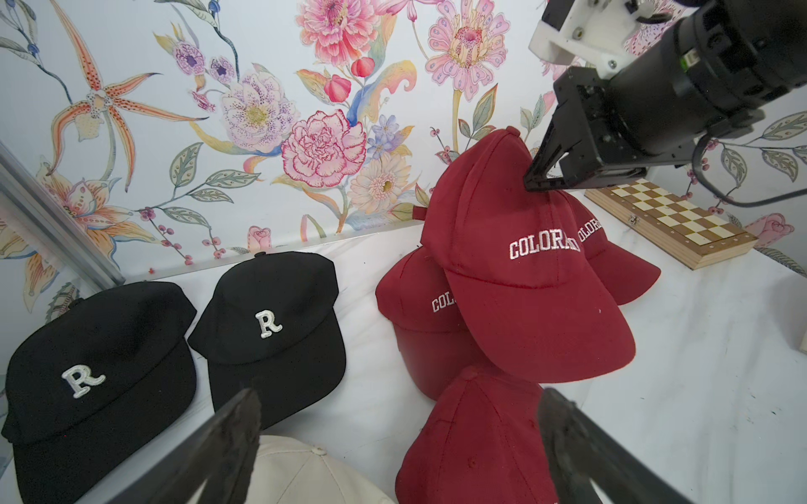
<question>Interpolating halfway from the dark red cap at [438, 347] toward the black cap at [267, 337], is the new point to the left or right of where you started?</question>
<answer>left</answer>
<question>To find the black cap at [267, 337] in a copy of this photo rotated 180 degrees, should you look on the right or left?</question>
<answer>right</answer>
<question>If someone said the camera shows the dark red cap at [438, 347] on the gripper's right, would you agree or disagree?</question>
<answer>agree</answer>
